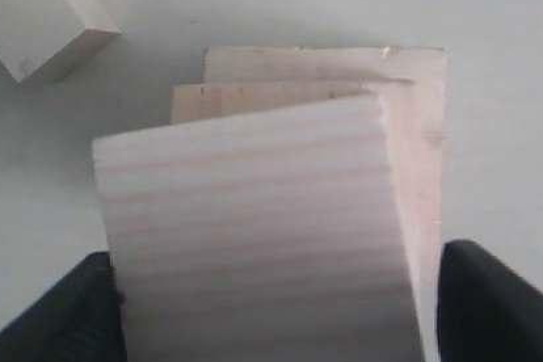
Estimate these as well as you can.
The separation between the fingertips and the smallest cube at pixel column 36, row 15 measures twenty centimetres.
